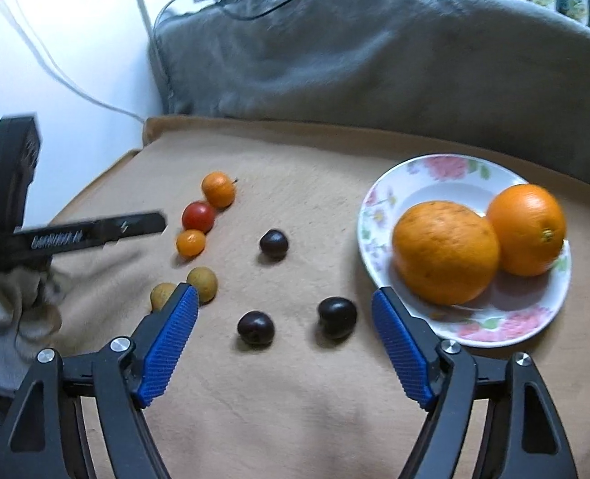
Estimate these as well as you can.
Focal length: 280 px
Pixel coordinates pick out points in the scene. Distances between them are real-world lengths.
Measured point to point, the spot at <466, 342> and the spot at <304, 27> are 314 mm apart.
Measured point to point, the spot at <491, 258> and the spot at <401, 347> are 92 mm apart.
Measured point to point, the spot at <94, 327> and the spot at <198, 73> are 382 mm apart.
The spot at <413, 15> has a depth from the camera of 173 mm.
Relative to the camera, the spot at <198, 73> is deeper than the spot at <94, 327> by 164 mm.
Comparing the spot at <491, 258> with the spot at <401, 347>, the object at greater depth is the spot at <491, 258>.
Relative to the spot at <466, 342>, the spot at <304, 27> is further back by 111 mm.
